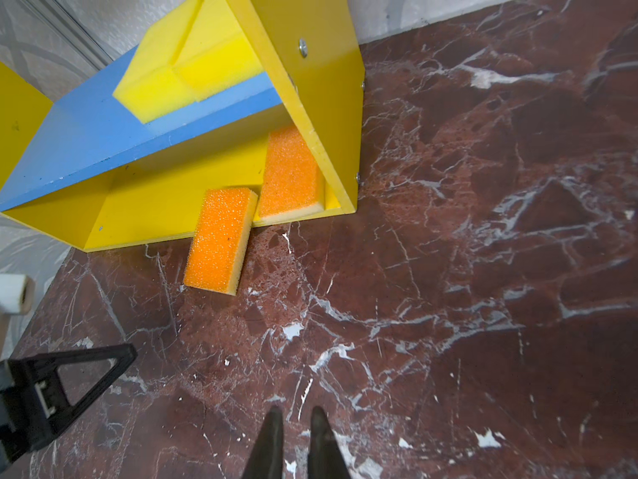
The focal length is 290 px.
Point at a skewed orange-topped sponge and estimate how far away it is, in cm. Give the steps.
Location: (227, 210)
Endpoints: (209, 290), (231, 188)
Size in pixels = √((231 − 209)² + (290 − 188)²) = 104 px
Actual size ≈ 11.5 cm
Distance from the camera = focal length × actual size ÷ size in pixels = 290 × 11.5 ÷ 104 = 32.1 cm
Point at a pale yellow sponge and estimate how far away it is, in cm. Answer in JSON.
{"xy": [151, 90], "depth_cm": 21.7}
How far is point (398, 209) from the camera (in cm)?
26.7
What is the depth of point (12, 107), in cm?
44.3
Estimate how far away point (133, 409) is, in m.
0.324
